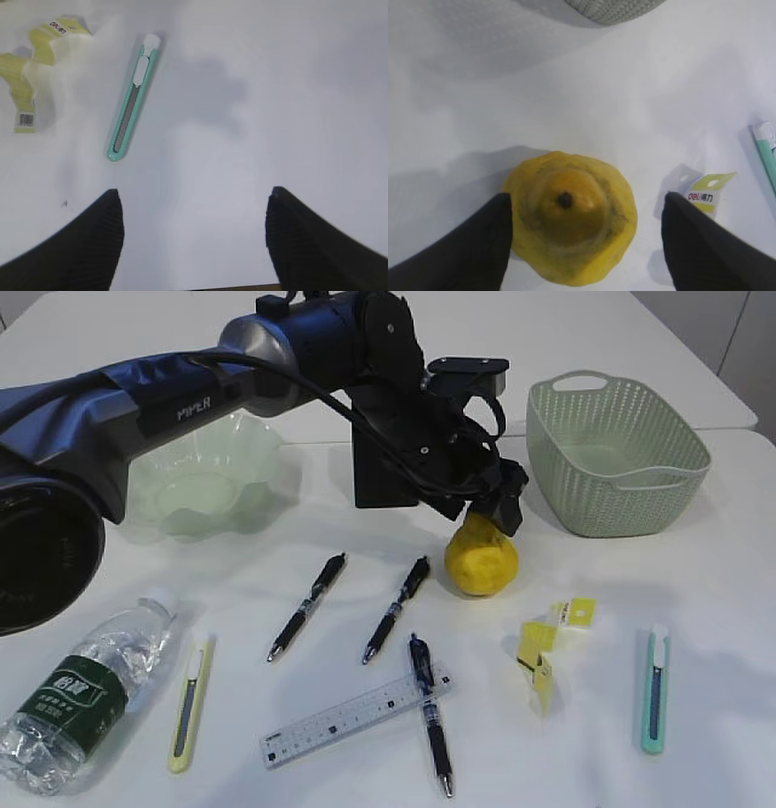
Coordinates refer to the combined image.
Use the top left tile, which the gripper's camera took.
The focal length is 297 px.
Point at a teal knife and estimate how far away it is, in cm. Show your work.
Pixel: (134, 98)
Endpoints: (114, 161), (154, 34)
Size in the image = √((154 - 114)² + (161 - 34)²) = 133 px
Real size ≈ 12.6 cm
Distance from the camera = focal length × real size / size in the image = 297 × 12.6 / 133 = 28.1 cm
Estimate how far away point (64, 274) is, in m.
0.070
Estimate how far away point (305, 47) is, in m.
0.283
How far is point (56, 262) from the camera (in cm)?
7.0
